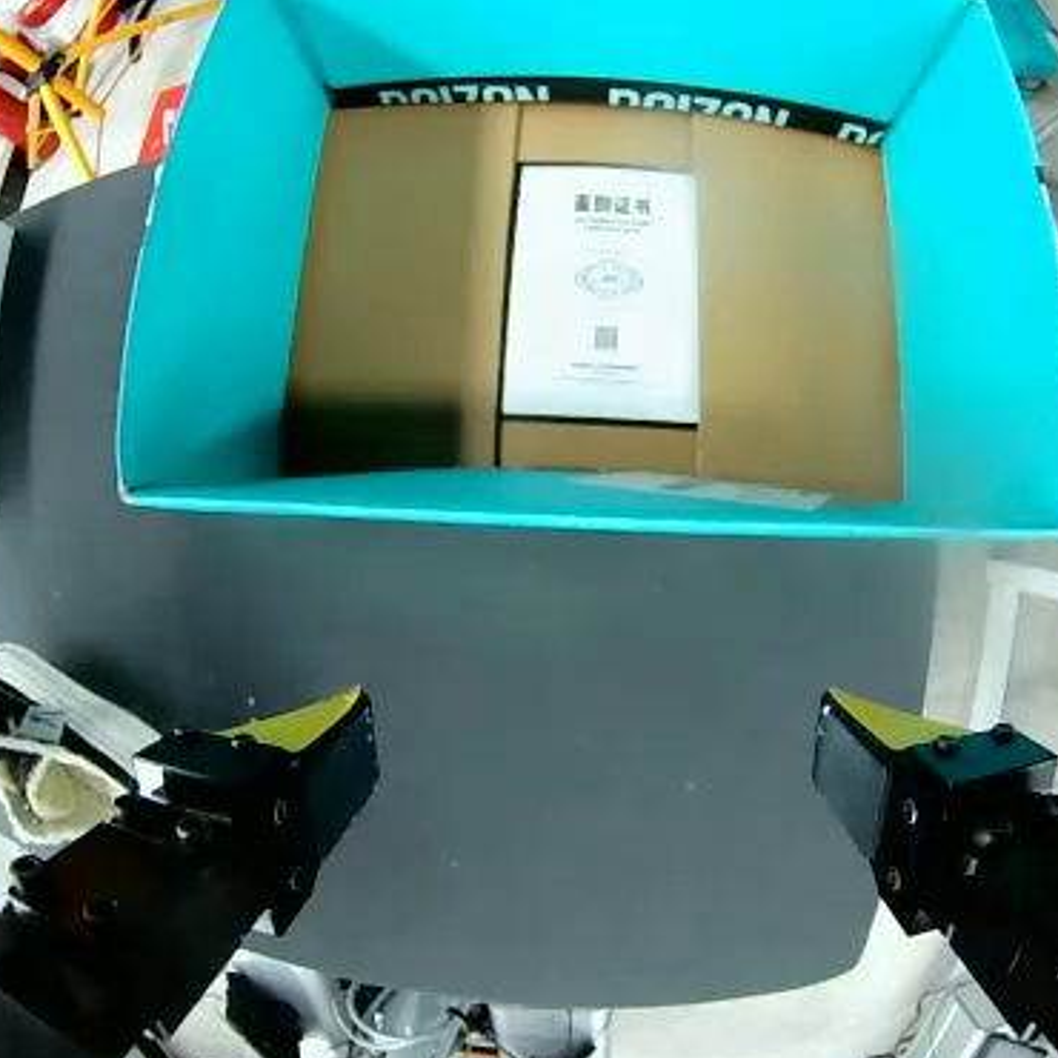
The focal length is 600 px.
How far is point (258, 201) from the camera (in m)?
0.27
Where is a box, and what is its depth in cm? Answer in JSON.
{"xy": [404, 21], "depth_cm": 25.6}
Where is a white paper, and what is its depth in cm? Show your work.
Location: (601, 344)
Opposite edges: (510, 294), (696, 294)
Apparent size = 696 - 510 = 186 px
Real size ~ 11.1 cm
Depth = focal length * real size / apparent size = 600 * 11.1 / 186 = 35.8 cm
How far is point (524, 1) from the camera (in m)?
0.25
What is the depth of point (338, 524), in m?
0.35
